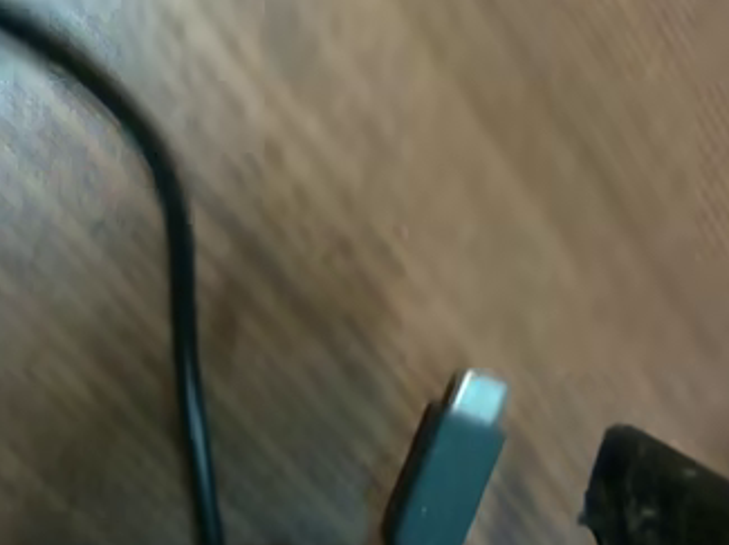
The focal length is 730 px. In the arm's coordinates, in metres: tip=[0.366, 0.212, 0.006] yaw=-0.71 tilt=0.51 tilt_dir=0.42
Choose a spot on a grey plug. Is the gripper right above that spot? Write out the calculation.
Grey plug: at (458, 445)
Spot straight below the gripper: (228, 411)
Gap right in the image ≈ 0.039 m
Gap up in the image ≈ -0.006 m
Image right, in the arm's axes = (cos(yaw), sin(yaw)) = (cos(-0.71), sin(-0.71)) = (0.758, -0.652)
Image up, in the arm's axes = (-sin(yaw), cos(yaw)) = (0.652, 0.758)
Move = gap right * image right + gap up * image up = 0.039 * (0.758, -0.652) + (-0.006) * (0.652, 0.758) = (0.026, -0.030) m
Goal = tip + move = (0.366, 0.212) + (0.026, -0.030) = (0.392, 0.182) m
Length of the move = sqrt(0.026^2 + (-0.030)^2) = 0.040 m
Lined up (within 0.02 m)? 0.040 >= 0.02, so no
